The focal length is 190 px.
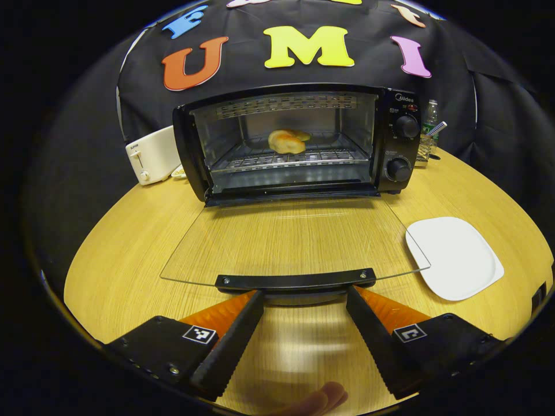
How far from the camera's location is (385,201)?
25.2 cm

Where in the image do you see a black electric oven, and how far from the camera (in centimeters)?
(298, 141), 27.1 centimeters

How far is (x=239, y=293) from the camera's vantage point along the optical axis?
0.15 meters

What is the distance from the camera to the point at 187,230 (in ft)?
0.90

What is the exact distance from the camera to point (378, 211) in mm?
235

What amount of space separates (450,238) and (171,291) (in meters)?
0.35

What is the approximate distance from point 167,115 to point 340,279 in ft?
2.92

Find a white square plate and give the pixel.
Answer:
(454, 257)

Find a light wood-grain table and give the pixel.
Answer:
(130, 242)

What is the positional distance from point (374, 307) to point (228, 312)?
0.316ft

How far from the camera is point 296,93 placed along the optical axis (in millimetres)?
183

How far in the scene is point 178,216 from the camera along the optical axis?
1.028 ft

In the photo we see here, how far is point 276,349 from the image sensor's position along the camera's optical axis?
4.34 inches

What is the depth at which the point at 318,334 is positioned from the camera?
4.59 inches

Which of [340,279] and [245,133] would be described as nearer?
[340,279]

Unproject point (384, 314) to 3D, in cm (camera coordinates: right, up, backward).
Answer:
(6.2, -7.4, -8.0)

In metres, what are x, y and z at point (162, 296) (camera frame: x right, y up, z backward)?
(-0.148, -0.118, -0.170)

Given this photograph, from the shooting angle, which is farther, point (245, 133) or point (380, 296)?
point (245, 133)

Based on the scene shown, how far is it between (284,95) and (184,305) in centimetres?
30.2

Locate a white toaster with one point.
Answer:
(152, 155)
